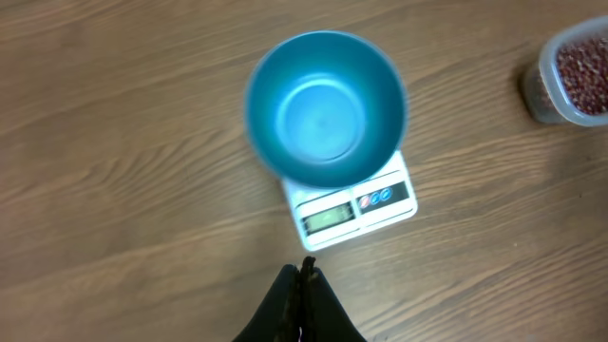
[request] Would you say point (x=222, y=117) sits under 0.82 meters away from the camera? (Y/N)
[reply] Y
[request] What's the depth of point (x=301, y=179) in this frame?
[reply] around 0.333 meters
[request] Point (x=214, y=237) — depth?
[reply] around 0.403 meters
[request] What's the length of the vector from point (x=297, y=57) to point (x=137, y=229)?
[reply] around 0.299 meters
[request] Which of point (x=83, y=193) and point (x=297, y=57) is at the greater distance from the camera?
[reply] point (x=83, y=193)
